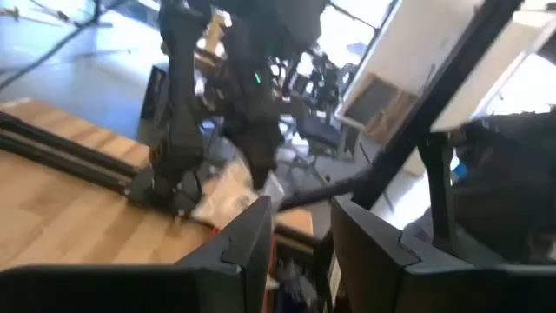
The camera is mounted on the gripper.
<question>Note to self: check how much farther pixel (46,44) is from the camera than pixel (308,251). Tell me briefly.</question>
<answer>Approximately 225 cm.</answer>
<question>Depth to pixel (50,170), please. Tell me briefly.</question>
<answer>Close to 53 cm.</answer>
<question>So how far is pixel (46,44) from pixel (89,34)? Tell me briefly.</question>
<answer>89 cm</answer>
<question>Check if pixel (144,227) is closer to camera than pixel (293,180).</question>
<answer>yes</answer>
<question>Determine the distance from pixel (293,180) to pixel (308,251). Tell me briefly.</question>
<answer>Just about 207 cm.</answer>
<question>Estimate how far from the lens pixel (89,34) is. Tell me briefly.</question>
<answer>361 cm, roughly.</answer>
